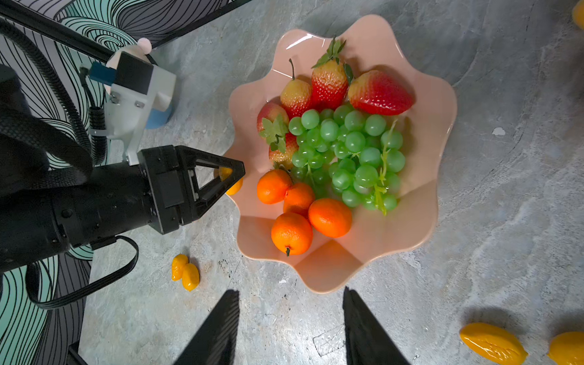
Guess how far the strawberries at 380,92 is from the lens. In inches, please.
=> approximately 7.7 inches
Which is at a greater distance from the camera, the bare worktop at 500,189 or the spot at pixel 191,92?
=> the spot at pixel 191,92
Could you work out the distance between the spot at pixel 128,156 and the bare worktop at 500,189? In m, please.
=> approximately 0.321 meters
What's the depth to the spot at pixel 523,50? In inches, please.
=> approximately 7.9 inches
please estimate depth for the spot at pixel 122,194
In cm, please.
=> approximately 18.0 centimeters
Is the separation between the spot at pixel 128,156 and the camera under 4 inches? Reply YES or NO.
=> NO
